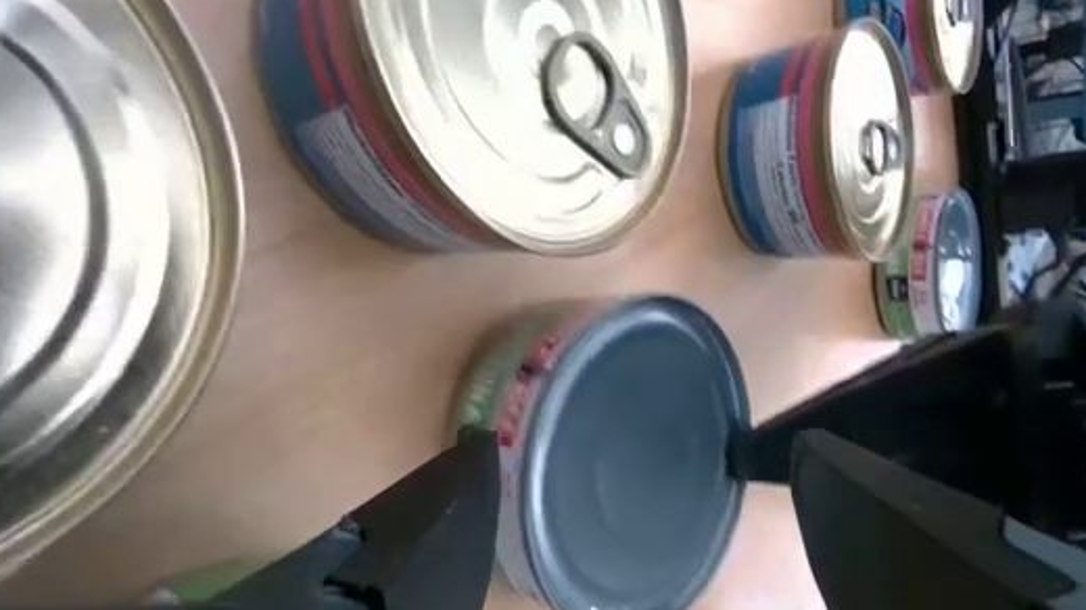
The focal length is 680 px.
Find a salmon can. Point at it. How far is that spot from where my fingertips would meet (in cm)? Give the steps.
Where the fingertips would meet: at (633, 470), depth: about 10.9 cm
Salmon can: at (817, 115), depth: about 22.5 cm
Forward = object depth - fingertip depth = 22.5 - 10.9 = 11.6 cm
Right of the fingertips: about 7.3 cm
Down from the fingertips: about -9.8 cm
Total distance = sqrt(forward^2 + right^2 + down^2) = sqrt(11.6^2 + 7.3^2 + (-9.8)^2) = 16.8 cm
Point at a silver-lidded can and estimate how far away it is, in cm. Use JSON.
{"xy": [76, 212], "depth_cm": 7.9}
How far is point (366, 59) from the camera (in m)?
0.104
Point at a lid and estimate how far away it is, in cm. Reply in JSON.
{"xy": [535, 72], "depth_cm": 13.1}
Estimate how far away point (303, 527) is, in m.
0.141
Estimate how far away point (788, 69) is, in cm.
23.6
